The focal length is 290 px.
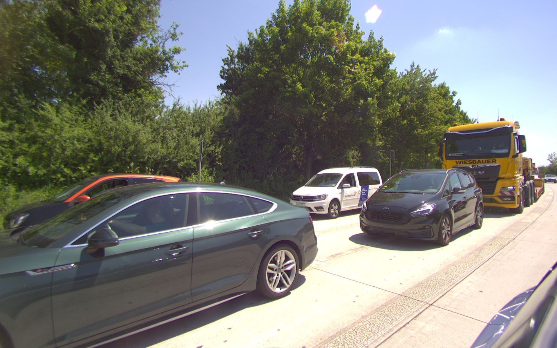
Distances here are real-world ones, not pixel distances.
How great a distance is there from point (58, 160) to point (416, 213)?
11.4 metres

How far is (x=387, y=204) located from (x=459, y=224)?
1936mm

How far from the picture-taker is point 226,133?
16269mm

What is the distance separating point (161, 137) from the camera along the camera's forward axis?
12.9m

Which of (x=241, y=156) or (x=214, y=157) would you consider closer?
(x=214, y=157)

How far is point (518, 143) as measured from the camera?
422 inches

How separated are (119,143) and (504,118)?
14846mm

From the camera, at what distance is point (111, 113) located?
43.5 ft

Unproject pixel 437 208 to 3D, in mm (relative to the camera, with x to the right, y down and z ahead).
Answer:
(3369, 752, 5952)

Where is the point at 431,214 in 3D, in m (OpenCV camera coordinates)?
(3.24, 0.87, 5.94)

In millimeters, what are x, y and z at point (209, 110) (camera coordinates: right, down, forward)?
(-3543, -3138, 15507)

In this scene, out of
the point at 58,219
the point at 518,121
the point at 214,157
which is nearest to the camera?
the point at 58,219

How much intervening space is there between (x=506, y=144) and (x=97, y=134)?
1618 centimetres

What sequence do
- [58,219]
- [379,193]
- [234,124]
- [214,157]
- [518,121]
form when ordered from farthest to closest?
1. [234,124]
2. [214,157]
3. [518,121]
4. [379,193]
5. [58,219]

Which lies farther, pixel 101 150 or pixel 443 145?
pixel 443 145

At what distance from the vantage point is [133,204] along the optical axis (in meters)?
2.66

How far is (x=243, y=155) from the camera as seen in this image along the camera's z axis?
16.4 metres

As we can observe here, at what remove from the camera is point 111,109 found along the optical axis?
1216 cm

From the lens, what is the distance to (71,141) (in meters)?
10.7

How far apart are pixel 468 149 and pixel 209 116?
12.2 meters

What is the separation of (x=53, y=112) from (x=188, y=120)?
18.1 ft

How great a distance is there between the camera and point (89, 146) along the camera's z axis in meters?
11.1

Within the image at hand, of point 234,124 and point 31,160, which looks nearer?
point 31,160
